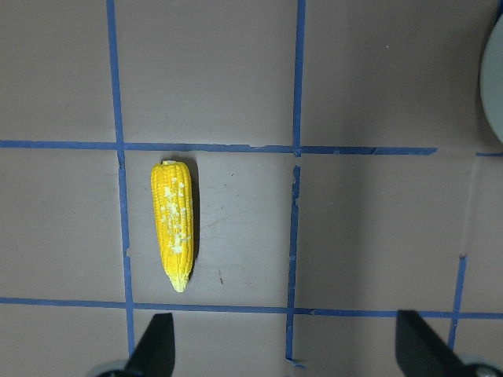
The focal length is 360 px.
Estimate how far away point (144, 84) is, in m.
0.473
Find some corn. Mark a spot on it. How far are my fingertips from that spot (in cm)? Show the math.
Where the fingertips would meet: at (281, 320), depth: about 16.0 cm
Corn: at (174, 225), depth: about 46.4 cm
Forward = object depth - fingertip depth = 46.4 - 16.0 = 30.4 cm
Right of the fingertips: about -11.4 cm
Down from the fingertips: about -1.3 cm
Distance = sqrt(forward^2 + right^2 + down^2) = sqrt(30.4^2 + (-11.4)^2 + (-1.3)^2) = 32.5 cm
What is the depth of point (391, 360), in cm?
54.9
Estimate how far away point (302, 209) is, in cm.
50.3
